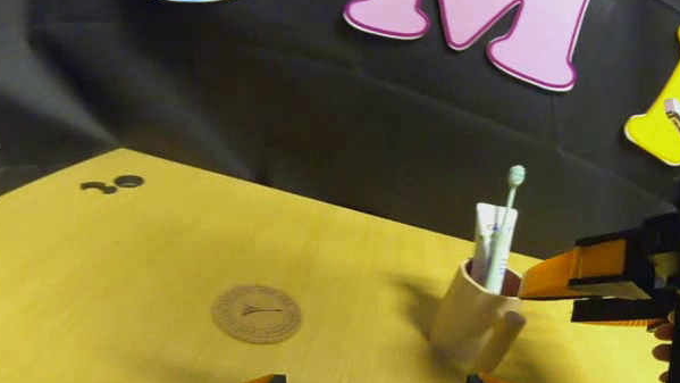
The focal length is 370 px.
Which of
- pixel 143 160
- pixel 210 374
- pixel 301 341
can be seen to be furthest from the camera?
pixel 143 160

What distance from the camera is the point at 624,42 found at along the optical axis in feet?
1.342

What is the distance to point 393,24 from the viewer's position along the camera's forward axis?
471 mm

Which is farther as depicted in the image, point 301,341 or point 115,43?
point 115,43

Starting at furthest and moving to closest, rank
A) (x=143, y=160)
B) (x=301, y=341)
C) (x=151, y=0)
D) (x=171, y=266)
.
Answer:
(x=143, y=160) → (x=151, y=0) → (x=171, y=266) → (x=301, y=341)

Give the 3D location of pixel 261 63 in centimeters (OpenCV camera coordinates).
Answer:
(-12.4, -22.6, 52.5)

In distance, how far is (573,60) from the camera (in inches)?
17.56

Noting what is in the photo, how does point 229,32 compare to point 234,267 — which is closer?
point 234,267

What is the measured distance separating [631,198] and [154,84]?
0.893 m

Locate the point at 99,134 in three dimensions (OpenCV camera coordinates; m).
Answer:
(-0.484, -0.140, 0.608)

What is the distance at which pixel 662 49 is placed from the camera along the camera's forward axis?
393mm

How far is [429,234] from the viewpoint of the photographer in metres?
0.616

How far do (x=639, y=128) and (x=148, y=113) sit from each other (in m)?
0.873

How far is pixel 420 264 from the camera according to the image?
1.655ft

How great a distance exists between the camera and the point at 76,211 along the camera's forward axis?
1.347 ft

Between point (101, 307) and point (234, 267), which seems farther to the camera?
point (234, 267)

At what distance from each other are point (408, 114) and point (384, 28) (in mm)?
153

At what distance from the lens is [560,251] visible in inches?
22.90

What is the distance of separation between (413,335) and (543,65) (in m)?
0.471

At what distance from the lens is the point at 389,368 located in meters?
0.293

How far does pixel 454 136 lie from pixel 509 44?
0.617 ft

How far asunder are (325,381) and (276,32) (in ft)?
1.683

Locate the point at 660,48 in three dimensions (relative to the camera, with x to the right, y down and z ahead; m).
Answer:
(0.528, -0.304, 0.394)
